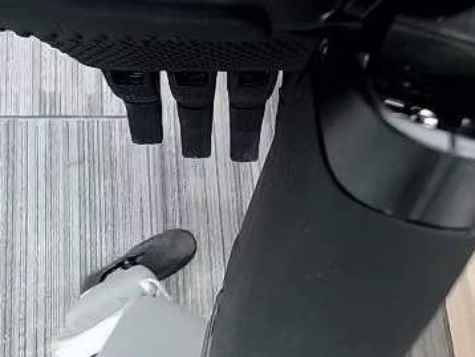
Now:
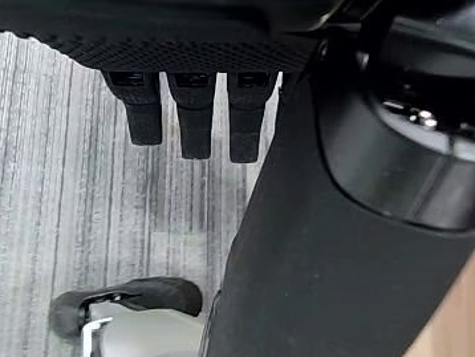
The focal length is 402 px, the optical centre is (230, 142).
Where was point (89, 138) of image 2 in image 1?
hidden
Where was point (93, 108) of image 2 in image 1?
hidden
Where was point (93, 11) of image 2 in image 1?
on the gripper
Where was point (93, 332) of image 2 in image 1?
hidden
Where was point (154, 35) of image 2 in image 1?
on the gripper
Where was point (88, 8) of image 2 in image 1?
on the gripper
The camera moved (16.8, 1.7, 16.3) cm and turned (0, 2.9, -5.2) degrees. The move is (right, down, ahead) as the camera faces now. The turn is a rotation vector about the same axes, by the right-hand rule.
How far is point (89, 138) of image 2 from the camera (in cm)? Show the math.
Same point in image 1: hidden, so can't triangulate
Depth by eye ≈ 56.0 cm
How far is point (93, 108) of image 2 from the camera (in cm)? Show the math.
Same point in image 1: hidden, so can't triangulate
Depth by eye ≈ 56.9 cm
